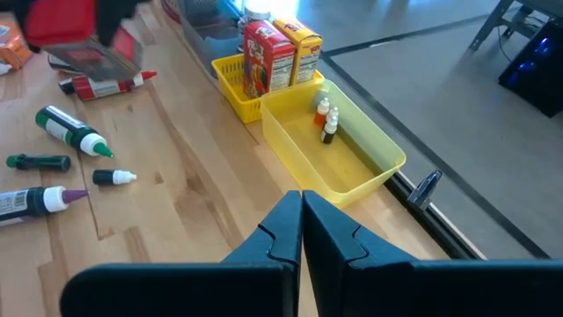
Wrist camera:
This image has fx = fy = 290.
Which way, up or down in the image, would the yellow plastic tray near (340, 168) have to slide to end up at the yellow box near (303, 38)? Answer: up
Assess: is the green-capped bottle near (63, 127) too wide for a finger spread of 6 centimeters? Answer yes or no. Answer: no
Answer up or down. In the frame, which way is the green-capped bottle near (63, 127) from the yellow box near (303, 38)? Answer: down
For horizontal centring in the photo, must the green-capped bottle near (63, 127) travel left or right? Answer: right
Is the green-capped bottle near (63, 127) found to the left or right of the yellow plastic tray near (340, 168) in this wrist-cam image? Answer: left
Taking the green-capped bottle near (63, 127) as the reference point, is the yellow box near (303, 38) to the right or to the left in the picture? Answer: right
